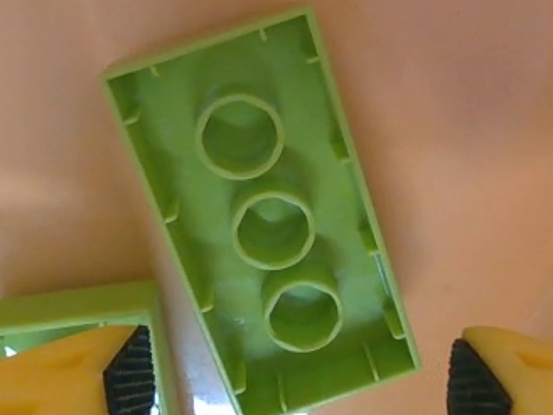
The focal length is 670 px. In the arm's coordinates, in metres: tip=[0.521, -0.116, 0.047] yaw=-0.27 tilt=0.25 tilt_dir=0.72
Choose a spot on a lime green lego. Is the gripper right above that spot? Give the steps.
Lime green lego: pixel (235, 127)
Where the gripper would land: (290, 310)
Offset right in the image ~ -0.007 m
Offset up in the image ~ 0.030 m
Image right, in the arm's axes = (cos(yaw), sin(yaw)) = (cos(-0.27), sin(-0.27)) = (0.964, -0.267)
Image up, in the arm's axes = (-sin(yaw), cos(yaw)) = (0.267, 0.964)
Move = offset right * image right + offset up * image up = -0.007 * (0.964, -0.267) + 0.030 * (0.267, 0.964) = (0.001, 0.031) m
Target = tip + move = (0.521, -0.116) + (0.001, 0.031) = (0.522, -0.085) m
Length of the move = sqrt(0.001**2 + 0.031**2) = 0.031 m
Lined up (within 0.02 m)? 0.031 >= 0.02, so no
